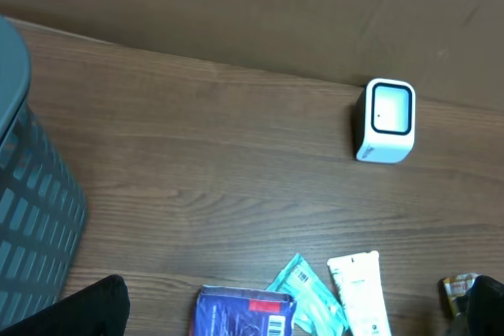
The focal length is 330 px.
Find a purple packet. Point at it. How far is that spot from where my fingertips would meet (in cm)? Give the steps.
Where the fingertips would meet: at (289, 294), depth ≈ 9.5 cm
Purple packet: at (242, 328), depth ≈ 37.7 cm
Ahead = object depth − fingertip depth = 37.7 − 9.5 = 28.2 cm
Right of the fingertips ≈ -5.9 cm
Down from the fingertips ≈ 14.1 cm
Distance = √(ahead² + right² + down²) = √(28.2² + (-5.9)² + 14.1²) = 32.1 cm
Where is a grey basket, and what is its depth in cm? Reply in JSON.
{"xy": [28, 197], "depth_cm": 27.8}
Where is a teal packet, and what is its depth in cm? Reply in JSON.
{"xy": [321, 318], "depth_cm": 43.3}
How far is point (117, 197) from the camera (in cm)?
46.7
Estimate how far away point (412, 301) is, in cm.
49.8
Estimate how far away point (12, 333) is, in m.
0.062
